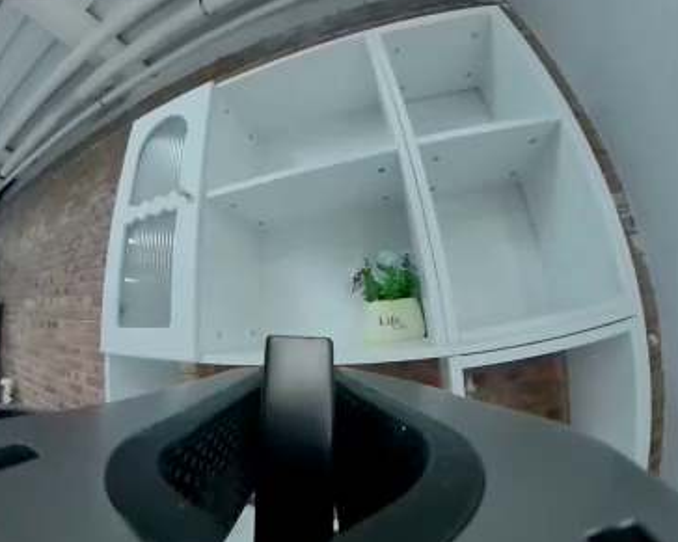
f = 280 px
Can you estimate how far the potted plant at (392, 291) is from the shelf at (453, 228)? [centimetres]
22.5cm
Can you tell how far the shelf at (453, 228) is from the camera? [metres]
0.621m
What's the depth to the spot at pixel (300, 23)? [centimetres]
94.1cm
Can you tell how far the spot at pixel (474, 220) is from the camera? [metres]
0.612m
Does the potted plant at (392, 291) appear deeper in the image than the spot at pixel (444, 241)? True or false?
false
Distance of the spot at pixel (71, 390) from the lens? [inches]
37.2in
